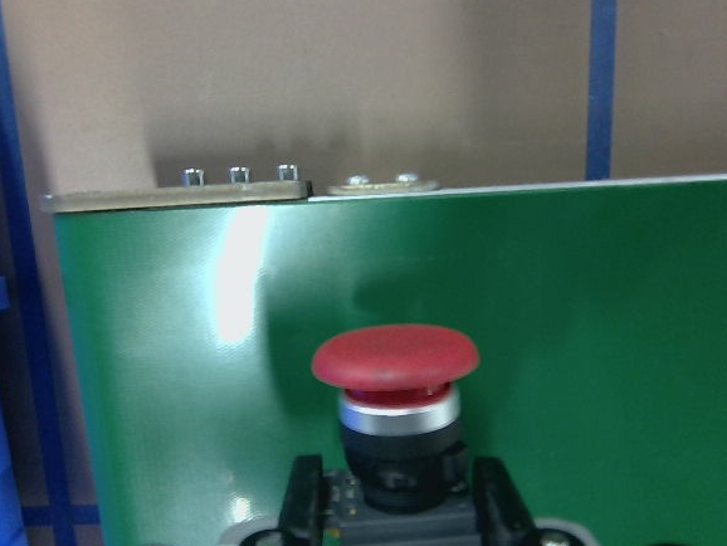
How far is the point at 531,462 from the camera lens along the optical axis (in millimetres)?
186

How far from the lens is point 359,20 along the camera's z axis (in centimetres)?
22.8

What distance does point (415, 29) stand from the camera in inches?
8.99

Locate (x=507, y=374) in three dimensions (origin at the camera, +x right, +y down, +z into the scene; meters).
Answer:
(0.045, 0.032, 0.182)

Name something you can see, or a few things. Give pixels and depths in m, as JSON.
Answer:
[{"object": "red button", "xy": [395, 361], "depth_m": 0.134}]

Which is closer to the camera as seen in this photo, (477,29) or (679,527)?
(679,527)

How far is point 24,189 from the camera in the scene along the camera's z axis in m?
0.239

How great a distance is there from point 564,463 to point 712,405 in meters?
0.050

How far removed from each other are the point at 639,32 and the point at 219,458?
0.726ft

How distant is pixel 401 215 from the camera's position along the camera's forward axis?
0.172 meters

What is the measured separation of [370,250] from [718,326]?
0.109 meters

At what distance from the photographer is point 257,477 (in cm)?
18.7

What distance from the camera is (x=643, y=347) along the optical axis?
180mm

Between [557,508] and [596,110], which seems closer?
[557,508]

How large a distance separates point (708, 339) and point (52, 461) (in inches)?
10.51

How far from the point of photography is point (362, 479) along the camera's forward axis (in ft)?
0.445

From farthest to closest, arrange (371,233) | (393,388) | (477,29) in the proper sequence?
(477,29) > (371,233) > (393,388)

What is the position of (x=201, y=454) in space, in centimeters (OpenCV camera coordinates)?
(-5.2, 5.8, 18.6)
